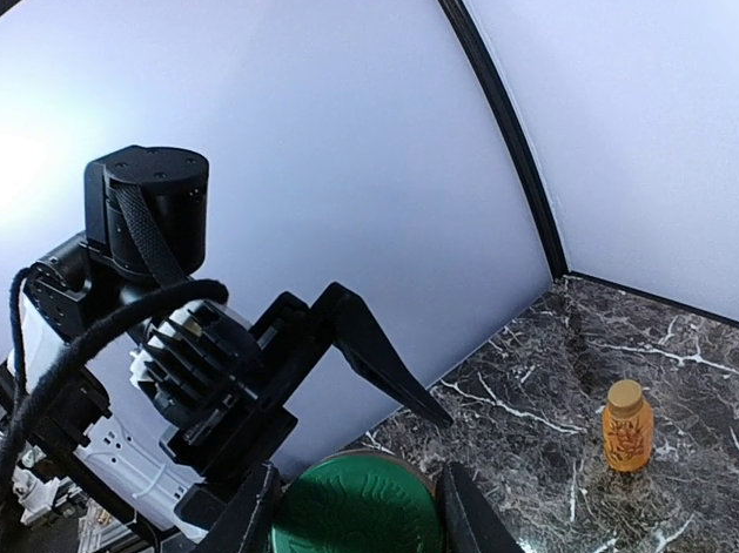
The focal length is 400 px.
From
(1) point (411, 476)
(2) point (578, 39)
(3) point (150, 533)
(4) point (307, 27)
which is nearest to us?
(1) point (411, 476)

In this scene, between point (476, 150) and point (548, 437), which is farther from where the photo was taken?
point (476, 150)

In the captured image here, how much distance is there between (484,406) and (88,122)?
2.413 ft

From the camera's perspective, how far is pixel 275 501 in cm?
8.8

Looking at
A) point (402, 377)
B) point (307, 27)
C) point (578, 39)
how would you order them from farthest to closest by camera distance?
point (307, 27) > point (578, 39) > point (402, 377)

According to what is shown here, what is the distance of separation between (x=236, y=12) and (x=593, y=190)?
65.6 cm

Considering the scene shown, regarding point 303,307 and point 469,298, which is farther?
point 469,298

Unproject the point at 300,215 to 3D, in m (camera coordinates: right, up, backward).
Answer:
(-0.105, 0.093, -0.602)

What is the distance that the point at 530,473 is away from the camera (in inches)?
17.73

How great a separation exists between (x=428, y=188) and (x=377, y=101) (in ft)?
0.56

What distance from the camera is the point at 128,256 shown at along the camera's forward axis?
0.18 metres

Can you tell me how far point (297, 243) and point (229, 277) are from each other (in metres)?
0.12

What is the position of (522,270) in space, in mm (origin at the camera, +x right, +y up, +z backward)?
(318, 12, -797)

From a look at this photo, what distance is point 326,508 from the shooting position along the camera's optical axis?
85mm

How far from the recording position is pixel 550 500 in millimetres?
402

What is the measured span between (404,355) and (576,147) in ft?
1.58

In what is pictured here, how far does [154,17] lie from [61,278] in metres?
0.48

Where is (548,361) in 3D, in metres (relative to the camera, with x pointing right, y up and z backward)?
(0.293, -0.138, -0.605)

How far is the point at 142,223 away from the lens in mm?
167

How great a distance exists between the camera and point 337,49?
0.57m

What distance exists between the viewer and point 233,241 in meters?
0.57

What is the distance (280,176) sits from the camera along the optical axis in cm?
57.7
